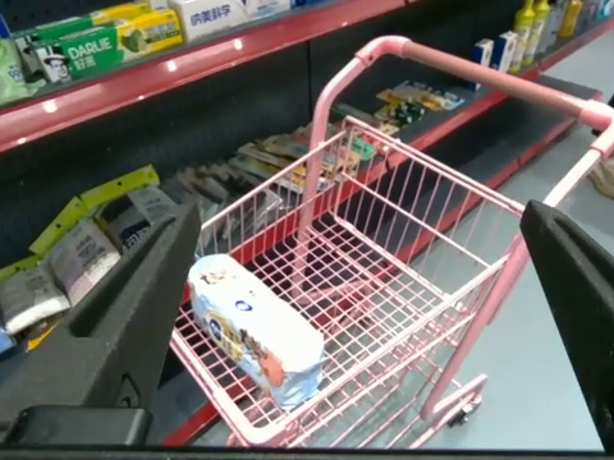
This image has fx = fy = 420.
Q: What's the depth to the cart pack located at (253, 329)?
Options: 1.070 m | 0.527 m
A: 0.527 m
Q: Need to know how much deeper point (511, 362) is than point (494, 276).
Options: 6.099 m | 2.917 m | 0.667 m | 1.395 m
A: 0.667 m
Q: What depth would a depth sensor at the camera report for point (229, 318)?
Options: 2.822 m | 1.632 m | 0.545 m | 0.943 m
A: 0.545 m
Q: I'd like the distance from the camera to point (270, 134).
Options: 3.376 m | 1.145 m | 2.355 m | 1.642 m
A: 1.145 m
